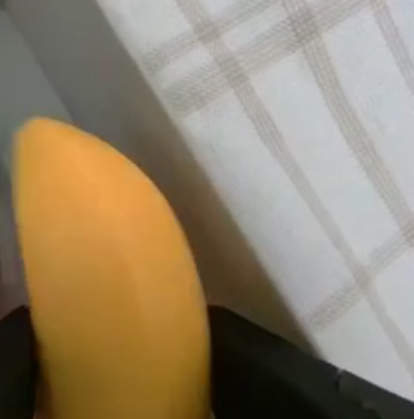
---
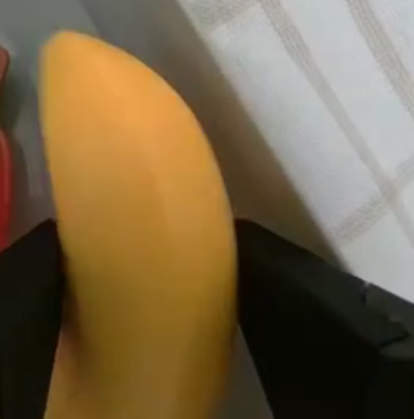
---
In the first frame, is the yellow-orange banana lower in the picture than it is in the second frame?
yes
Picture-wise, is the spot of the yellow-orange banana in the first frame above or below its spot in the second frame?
below
